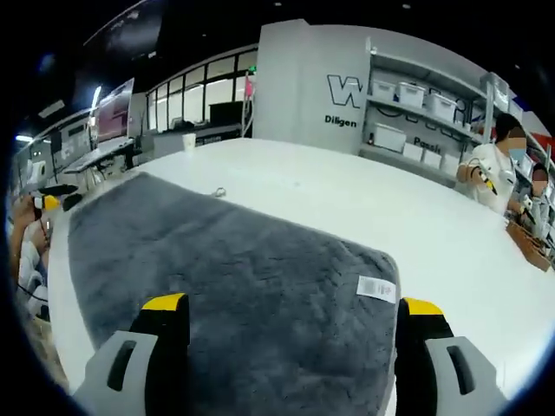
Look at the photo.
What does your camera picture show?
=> It shows a grey cloth laid out on a white table in a large room, with gripper fingers in the foreground and shelves and people in the background.
I need to know if the white label near (376,289) is closer than 4 inches to the camera. Yes or no?
=> no
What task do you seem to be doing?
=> Handling or folding a grey cloth
distance camera the spot at (240,129)
(Unit: inches) Number only.
=> 104.1
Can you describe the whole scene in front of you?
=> A dark grey, fuzzy cloth with a white tag lies spread on a white table, with my two yellow-tipped gripper fingers at the near edge. Behind the table are a white wall with lettering, shelves holding white bins, and a row of windows. People are standing or working at the right and left sides of the room.
